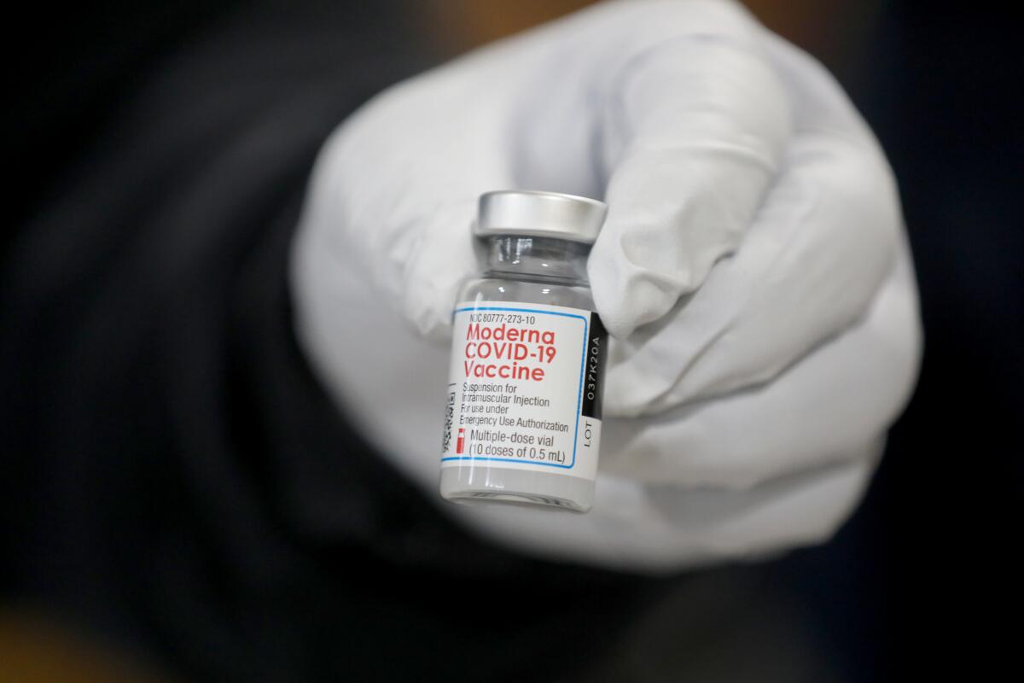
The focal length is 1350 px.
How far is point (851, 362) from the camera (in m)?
0.26
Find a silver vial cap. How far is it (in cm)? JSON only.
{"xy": [539, 215], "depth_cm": 21.4}
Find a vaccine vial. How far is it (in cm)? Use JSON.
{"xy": [526, 359], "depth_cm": 20.5}
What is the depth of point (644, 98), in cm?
25.0
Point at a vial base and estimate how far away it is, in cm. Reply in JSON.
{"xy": [514, 487], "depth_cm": 20.5}
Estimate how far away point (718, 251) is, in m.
0.24
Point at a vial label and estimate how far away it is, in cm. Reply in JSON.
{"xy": [526, 387], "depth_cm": 20.5}
